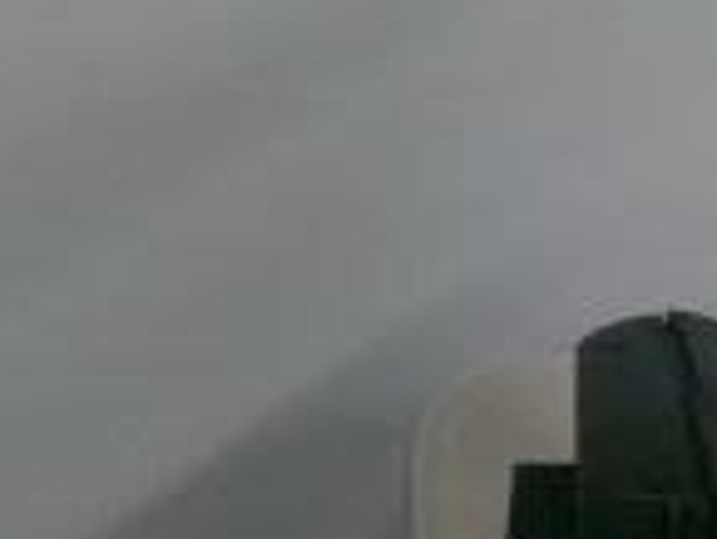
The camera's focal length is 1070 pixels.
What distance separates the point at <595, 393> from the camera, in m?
Approximately 0.088m.
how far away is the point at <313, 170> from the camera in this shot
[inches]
Approximately 6.3in.
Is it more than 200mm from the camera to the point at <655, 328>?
No.
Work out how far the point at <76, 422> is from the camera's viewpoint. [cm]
Approximately 14.8cm.
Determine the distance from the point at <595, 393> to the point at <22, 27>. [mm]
Approximately 116mm.
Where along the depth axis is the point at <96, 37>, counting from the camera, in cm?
Approximately 17.0cm.
